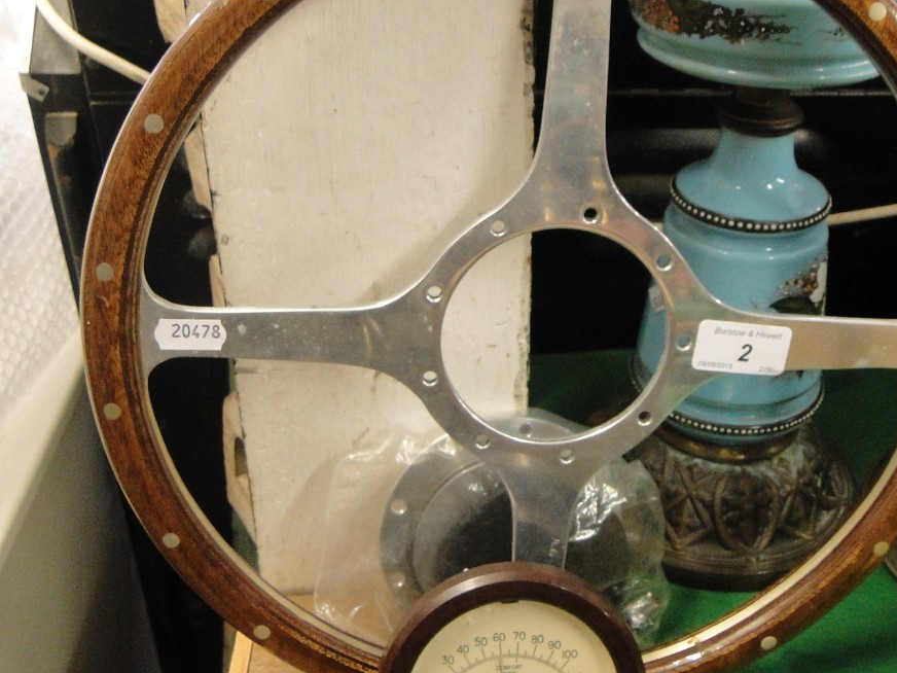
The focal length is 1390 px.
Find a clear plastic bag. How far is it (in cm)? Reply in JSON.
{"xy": [468, 527], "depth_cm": 62.2}
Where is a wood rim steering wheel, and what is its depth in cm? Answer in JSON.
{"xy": [541, 198], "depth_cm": 54.3}
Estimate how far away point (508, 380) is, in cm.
67.6
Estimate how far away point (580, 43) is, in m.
0.526
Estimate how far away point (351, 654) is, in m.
0.590
